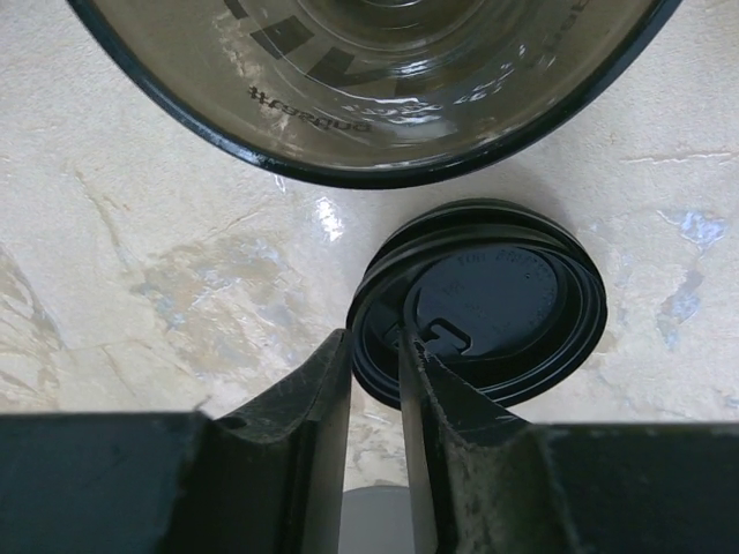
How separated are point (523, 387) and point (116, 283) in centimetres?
18.7

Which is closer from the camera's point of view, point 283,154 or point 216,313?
point 283,154

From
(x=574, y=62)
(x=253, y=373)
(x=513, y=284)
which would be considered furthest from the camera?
(x=253, y=373)

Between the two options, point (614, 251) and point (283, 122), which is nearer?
point (283, 122)

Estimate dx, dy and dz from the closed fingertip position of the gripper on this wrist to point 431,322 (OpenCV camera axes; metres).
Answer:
(0.022, -0.003, 0.031)

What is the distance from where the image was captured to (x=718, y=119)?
150 millimetres

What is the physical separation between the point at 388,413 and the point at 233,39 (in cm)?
19.8

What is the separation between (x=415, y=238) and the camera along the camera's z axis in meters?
0.161

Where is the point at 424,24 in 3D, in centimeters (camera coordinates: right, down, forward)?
(1.4, -7.8, 13.6)

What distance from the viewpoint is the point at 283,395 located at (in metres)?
0.089

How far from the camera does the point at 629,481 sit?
31 mm

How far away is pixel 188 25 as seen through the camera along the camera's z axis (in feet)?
0.251

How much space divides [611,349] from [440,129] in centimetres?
17.2

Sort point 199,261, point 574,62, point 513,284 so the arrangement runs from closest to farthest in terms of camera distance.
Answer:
1. point 574,62
2. point 513,284
3. point 199,261

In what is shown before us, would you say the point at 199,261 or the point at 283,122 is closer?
the point at 283,122

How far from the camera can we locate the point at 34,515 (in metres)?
0.030

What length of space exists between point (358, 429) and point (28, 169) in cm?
19.5

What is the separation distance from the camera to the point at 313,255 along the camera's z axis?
0.629ft

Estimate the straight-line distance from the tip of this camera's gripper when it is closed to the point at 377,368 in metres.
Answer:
0.030

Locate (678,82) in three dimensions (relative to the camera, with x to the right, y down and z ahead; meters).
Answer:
(0.097, -0.065, 0.145)

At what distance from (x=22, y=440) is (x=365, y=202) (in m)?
0.151

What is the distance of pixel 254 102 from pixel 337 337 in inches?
2.82

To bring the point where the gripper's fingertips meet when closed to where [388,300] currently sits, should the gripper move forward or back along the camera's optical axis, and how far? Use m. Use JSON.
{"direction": "forward", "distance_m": 0.019}

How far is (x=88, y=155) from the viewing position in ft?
0.569

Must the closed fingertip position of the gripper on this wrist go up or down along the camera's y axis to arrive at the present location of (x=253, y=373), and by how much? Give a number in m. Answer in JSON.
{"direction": "down", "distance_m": 0.028}

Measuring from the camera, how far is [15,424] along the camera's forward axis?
0.110 feet

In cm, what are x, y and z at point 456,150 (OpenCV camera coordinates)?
(1.2, -2.1, 7.1)
